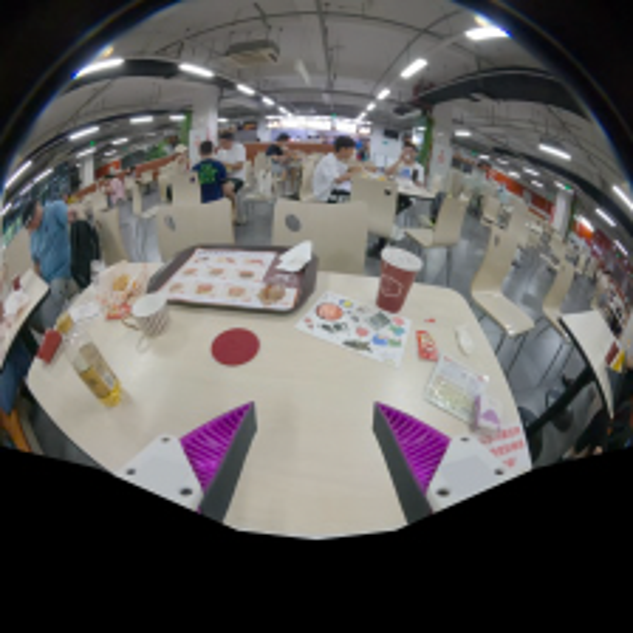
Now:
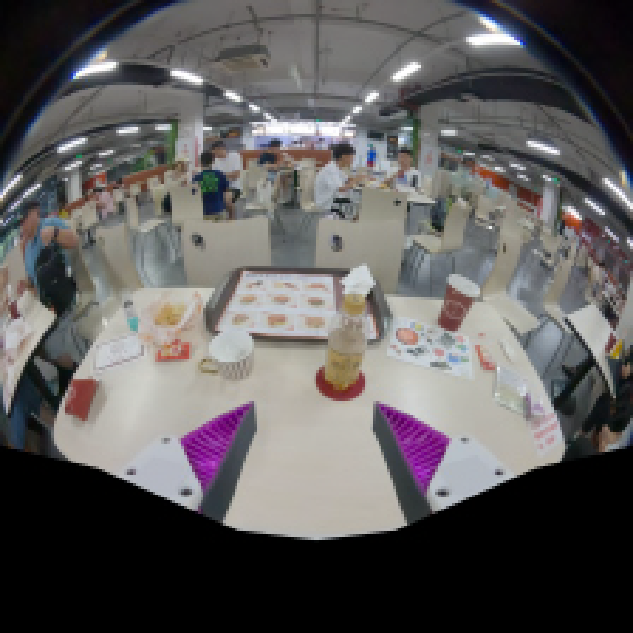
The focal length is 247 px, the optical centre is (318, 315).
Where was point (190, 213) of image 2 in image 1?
[188, 201]
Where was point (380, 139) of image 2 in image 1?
[395, 138]
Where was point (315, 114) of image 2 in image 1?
[331, 110]
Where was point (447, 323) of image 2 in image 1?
[384, 302]
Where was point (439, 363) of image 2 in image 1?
[357, 343]
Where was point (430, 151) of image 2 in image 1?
[442, 150]
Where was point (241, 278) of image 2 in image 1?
[194, 254]
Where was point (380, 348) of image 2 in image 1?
[290, 320]
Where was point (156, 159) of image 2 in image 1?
[170, 148]
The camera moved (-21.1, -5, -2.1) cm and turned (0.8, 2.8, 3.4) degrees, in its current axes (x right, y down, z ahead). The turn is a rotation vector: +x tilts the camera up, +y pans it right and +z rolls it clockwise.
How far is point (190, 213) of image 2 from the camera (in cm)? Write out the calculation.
Match in image 1: (188, 201)
Lens distortion: too large to triangulate
Estimated depth ≈ 183.2 cm
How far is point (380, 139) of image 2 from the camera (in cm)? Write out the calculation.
Match in image 1: (395, 138)
Lens distortion: too large to triangulate
Estimated depth ≈ 558.2 cm
